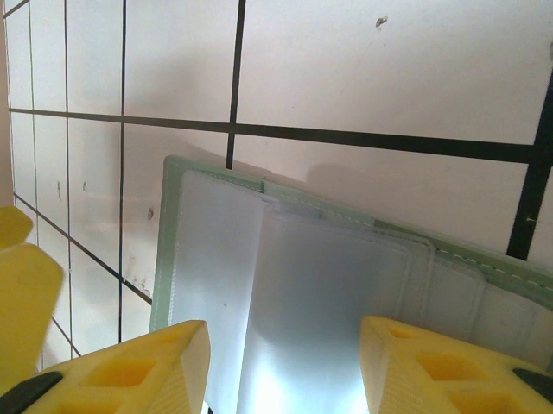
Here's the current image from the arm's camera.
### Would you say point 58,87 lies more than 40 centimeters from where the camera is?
No

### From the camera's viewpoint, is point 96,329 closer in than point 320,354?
No

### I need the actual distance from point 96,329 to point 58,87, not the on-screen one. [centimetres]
19.5

